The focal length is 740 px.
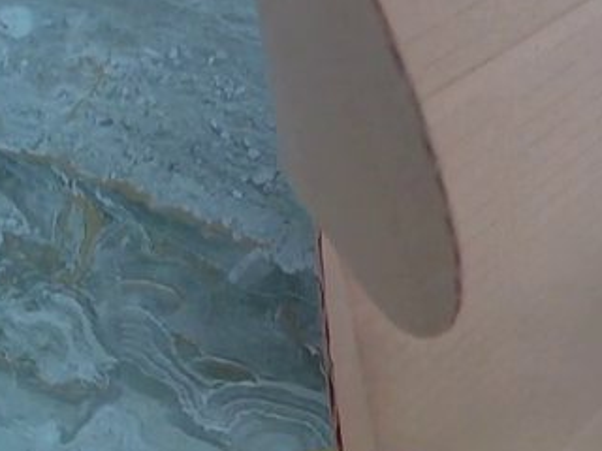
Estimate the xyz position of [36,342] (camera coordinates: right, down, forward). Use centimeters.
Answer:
(-6.7, 3.0, 19.2)

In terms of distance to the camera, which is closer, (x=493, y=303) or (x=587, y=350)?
(x=493, y=303)

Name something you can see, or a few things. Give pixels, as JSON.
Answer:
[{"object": "paper box", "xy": [601, 55]}]

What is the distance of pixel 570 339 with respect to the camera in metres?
0.15

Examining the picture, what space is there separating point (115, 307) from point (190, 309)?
1.9cm

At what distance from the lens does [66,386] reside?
0.625ft

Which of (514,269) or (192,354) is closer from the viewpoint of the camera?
(514,269)

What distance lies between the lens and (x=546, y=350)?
145 millimetres

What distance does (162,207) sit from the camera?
20.7cm

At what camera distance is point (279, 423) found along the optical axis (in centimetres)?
19.7

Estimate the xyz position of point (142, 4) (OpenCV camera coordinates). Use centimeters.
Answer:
(-4.7, -6.6, 22.2)

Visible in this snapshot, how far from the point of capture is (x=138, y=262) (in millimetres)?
202

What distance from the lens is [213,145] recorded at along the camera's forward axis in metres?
0.21

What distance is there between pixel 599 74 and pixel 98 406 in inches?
5.59

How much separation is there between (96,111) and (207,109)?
0.03 m

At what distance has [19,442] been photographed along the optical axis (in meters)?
0.18

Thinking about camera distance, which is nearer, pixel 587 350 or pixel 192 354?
pixel 587 350

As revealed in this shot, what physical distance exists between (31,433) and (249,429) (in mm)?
54
